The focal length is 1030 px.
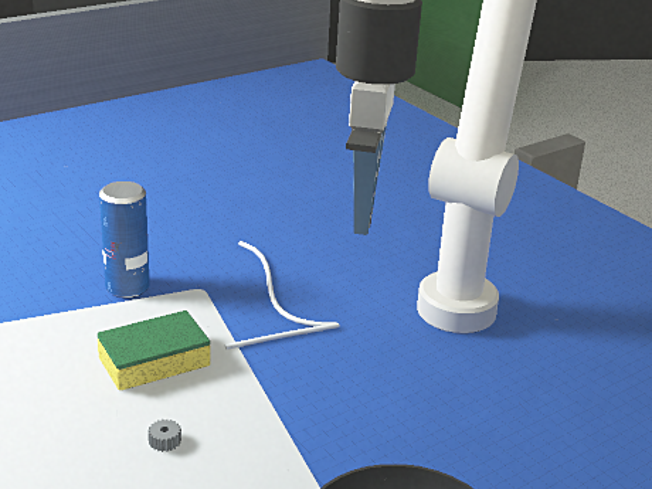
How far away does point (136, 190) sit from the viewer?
1192 mm

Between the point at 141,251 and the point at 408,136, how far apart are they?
629mm

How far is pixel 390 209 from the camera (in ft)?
4.831

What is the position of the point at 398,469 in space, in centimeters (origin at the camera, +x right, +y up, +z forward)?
(6.5, -20.1, 92.5)

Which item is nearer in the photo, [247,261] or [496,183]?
[496,183]

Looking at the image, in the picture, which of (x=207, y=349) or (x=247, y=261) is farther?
(x=247, y=261)

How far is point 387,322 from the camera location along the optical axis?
122.1 cm

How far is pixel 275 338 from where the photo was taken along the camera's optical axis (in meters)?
1.174

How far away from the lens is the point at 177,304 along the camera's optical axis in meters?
1.231

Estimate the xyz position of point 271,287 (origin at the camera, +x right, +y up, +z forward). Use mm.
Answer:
(-67, -52, 1263)

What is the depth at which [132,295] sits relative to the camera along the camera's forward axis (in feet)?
4.050

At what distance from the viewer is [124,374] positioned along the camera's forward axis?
1.074 meters

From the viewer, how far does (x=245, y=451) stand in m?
1.011

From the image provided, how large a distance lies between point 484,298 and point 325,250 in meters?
0.246

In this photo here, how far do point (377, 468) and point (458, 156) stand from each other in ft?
1.229

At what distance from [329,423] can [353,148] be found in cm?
35.5

